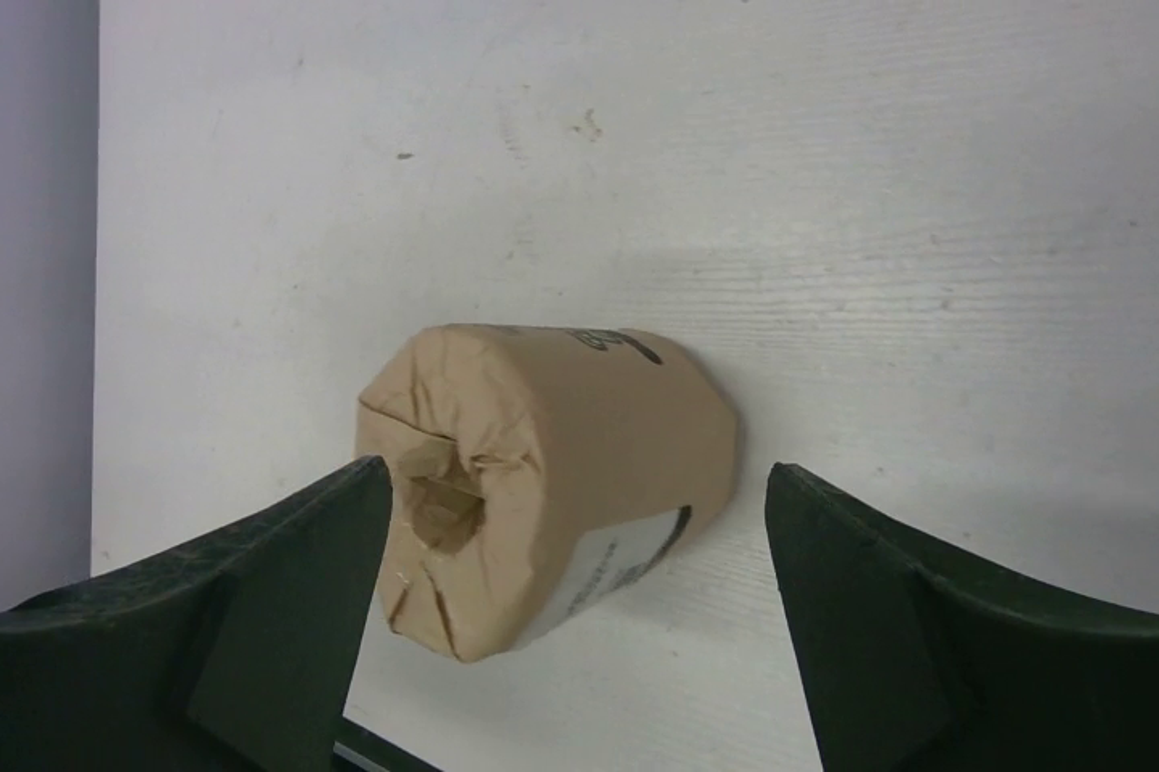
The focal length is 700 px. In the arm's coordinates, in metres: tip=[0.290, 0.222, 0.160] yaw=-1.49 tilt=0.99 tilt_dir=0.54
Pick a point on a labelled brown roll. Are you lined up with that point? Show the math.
Labelled brown roll: pixel (551, 433)
Spot straight below the gripper: (796, 424)
Error right in the picture ≈ -0.036 m
Error up in the picture ≈ 0.003 m
Picture right, in the arm's axes = (cos(yaw), sin(yaw)) = (cos(-1.49), sin(-1.49)) = (0.081, -0.997)
Picture up, in the arm's axes = (-sin(yaw), cos(yaw)) = (0.997, 0.081)
Move = error right × picture right + error up × picture up = -0.036 × (0.081, -0.997) + 0.003 × (0.997, 0.081) = (0.000, 0.036) m
Target = tip + move = (0.290, 0.222) + (0.000, 0.036) = (0.290, 0.258) m
Distance to move = √(0.000² + 0.036²) = 0.036 m
Lined up (within 0.02 m)? 0.036 ≥ 0.02, so no
